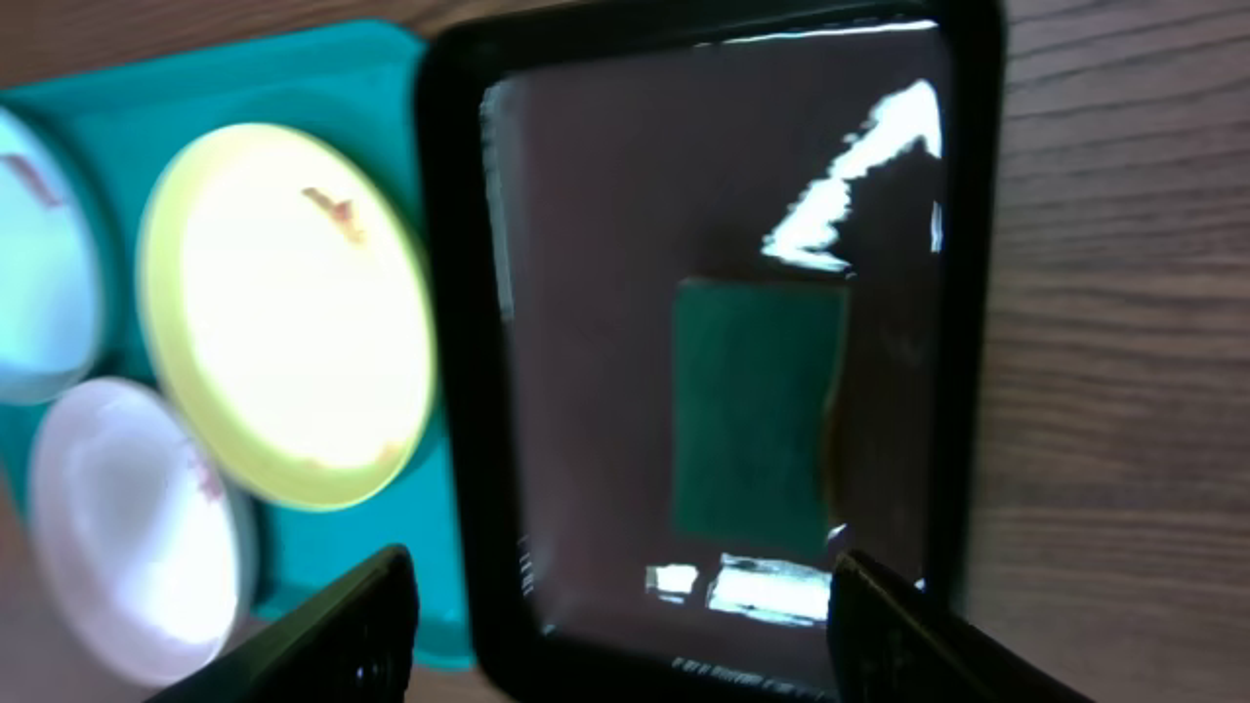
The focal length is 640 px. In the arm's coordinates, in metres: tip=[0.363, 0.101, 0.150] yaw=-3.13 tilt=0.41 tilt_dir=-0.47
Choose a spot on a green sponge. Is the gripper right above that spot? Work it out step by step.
Green sponge: pixel (756, 330)
Where the gripper would land: (758, 369)
Offset right in the picture ≈ -0.002 m
Offset up in the picture ≈ 0.013 m
Picture right, in the arm's axes = (cos(yaw), sin(yaw)) = (cos(-3.13), sin(-3.13)) = (-1.000, -0.012)
Picture up, in the arm's axes = (-sin(yaw), cos(yaw)) = (0.012, -1.000)
Move = offset right × picture right + offset up × picture up = -0.002 × (-1.000, -0.012) + 0.013 × (0.012, -1.000) = (0.002, -0.013) m
New position = tip + move = (0.363, 0.101) + (0.002, -0.013) = (0.365, 0.088) m
Distance to move = √(0.002² + (-0.013)²) = 0.013 m
Lined up (within 0.02 m)? 0.013 < 0.02, so yes
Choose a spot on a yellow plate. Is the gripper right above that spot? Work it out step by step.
Yellow plate: pixel (284, 299)
Where the gripper would land: (758, 369)
Offset right in the picture ≈ -0.243 m
Offset up in the picture ≈ 0.004 m
Picture right, in the arm's axes = (cos(yaw), sin(yaw)) = (cos(-3.13), sin(-3.13)) = (-1.000, -0.012)
Picture up, in the arm's axes = (-sin(yaw), cos(yaw)) = (0.012, -1.000)
Move = offset right × picture right + offset up × picture up = -0.243 × (-1.000, -0.012) + 0.004 × (0.012, -1.000) = (0.243, -0.001) m
New position = tip + move = (0.363, 0.101) + (0.243, -0.001) = (0.606, 0.100) m
Distance to move = √(0.243² + (-0.001)²) = 0.243 m
Lined up (within 0.02 m)? 0.243 ≥ 0.02, so no
